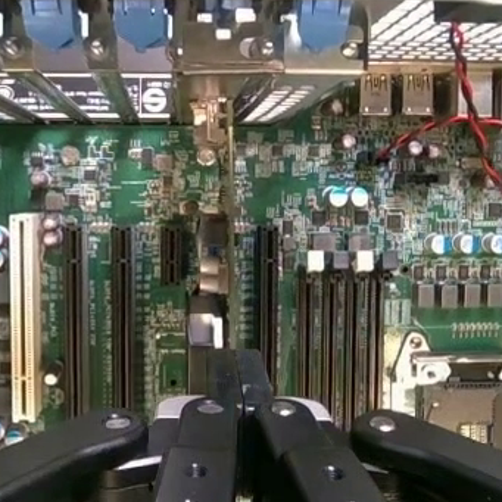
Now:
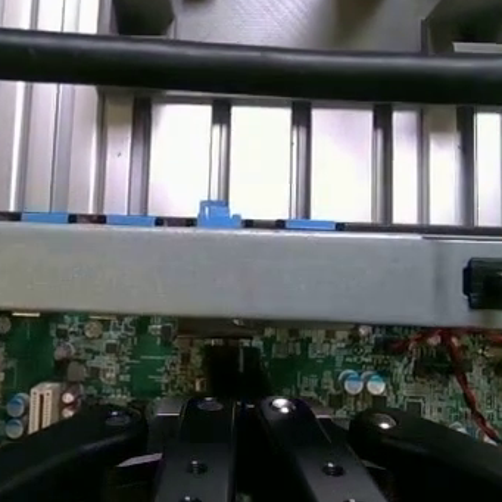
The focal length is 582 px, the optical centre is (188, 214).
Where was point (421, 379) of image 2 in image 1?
[401, 192]
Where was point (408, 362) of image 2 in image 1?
[389, 177]
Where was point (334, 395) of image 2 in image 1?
[318, 212]
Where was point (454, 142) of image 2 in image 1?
out of view
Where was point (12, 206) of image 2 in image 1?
out of view
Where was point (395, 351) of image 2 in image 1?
[377, 165]
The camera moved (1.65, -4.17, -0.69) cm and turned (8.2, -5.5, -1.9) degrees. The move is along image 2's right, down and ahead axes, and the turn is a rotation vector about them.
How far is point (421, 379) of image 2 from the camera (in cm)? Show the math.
In image 1: (401, 192)
Lens distortion: small
Corrected for the turn = (401, 192) rotated by (-8.2, 5.5, 1.9) degrees = (468, 285)
Shift in y = 285 - 379 = -94 px
Pixels from centre = 285 - 214 = 71 px
Depth = (focal length × move down - pixels from centre × move ahead) / shift = (582 × (-4.17) - 71 × (-0.69)) / (-94) = (-2426.94 - (-48.99)) / (-94) = -2377.95 / (-94) = 25.3 cm
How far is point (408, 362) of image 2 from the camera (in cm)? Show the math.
In image 1: (389, 177)
Lens distortion: small
Corrected for the turn = (389, 177) rotated by (-8.2, 5.5, 1.9) degrees = (454, 269)
Shift in y = 269 - 362 = -93 px
Pixels from centre = 269 - 214 = 55 px
Depth = (focal length × move down - pixels from centre × move ahead) / shift = (582 × (-4.17) - 55 × (-0.69)) / (-93) = (-2426.94 - (-37.95)) / (-93) = -2388.99 / (-93) = 25.7 cm
